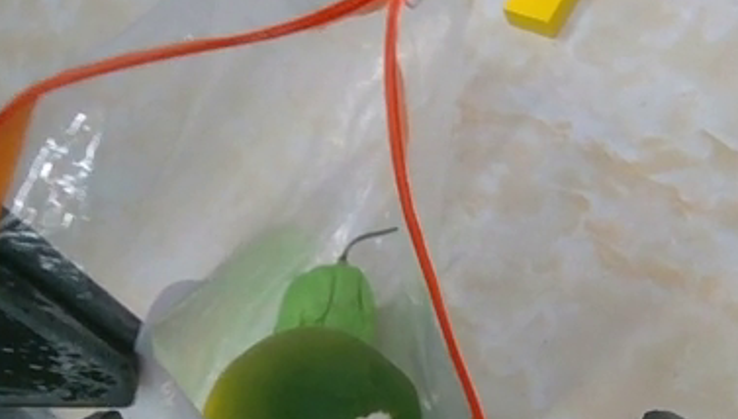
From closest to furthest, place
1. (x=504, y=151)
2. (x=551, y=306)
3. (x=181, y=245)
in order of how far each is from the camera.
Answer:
(x=551, y=306)
(x=504, y=151)
(x=181, y=245)

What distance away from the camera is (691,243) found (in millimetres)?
328

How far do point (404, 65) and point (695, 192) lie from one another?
0.151 meters

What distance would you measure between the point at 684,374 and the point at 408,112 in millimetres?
174

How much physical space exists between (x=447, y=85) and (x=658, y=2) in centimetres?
9.9

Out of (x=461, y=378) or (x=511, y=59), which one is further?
(x=511, y=59)

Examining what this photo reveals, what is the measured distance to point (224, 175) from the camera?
42.9 cm

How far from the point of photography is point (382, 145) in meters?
0.401

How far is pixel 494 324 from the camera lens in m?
0.346

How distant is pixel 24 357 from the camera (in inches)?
6.27

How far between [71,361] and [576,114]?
26.5cm

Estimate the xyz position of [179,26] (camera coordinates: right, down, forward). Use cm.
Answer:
(-10.3, -9.8, 48.2)

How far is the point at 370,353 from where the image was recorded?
30.2 centimetres

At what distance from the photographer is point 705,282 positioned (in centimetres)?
32.0

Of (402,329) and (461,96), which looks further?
(461,96)

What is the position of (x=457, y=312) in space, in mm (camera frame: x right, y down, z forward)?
(37, 44, 354)

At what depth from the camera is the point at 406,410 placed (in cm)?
30.0

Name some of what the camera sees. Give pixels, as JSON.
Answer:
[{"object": "bag", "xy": [163, 132]}]
